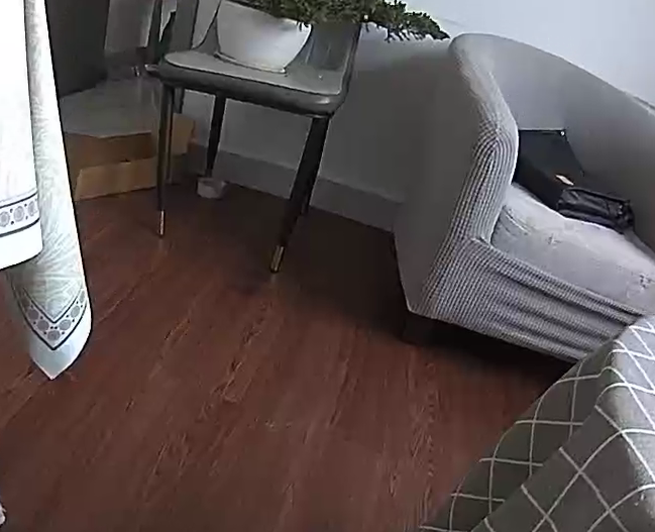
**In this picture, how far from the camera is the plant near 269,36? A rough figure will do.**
around 137 cm

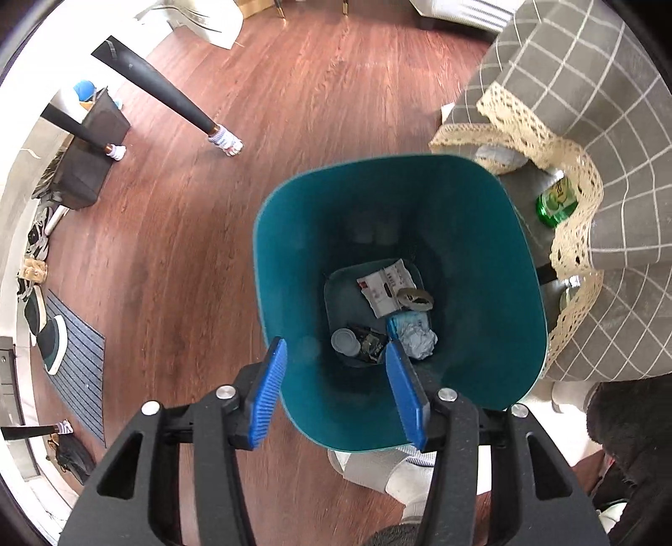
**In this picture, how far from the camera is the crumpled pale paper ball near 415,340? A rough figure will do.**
around 39 cm

